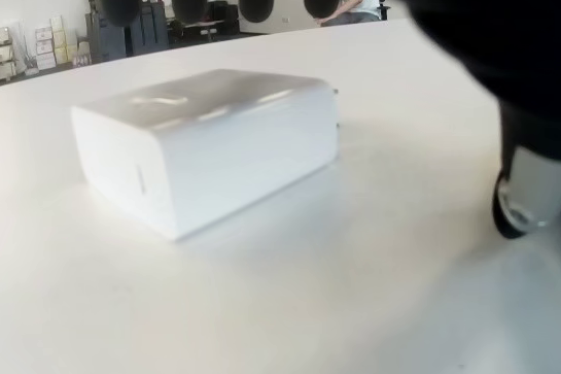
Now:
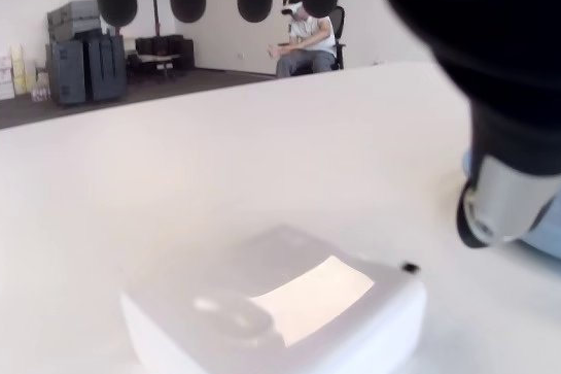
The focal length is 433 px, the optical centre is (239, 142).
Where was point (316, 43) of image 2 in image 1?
[358, 6]
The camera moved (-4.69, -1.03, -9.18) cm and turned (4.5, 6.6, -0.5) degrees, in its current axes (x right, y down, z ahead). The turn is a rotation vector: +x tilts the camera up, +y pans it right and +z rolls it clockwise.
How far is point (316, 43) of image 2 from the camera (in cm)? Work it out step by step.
Same point in image 1: (358, 6)
Lens distortion: too large to triangulate
Estimated depth ≈ 392.1 cm
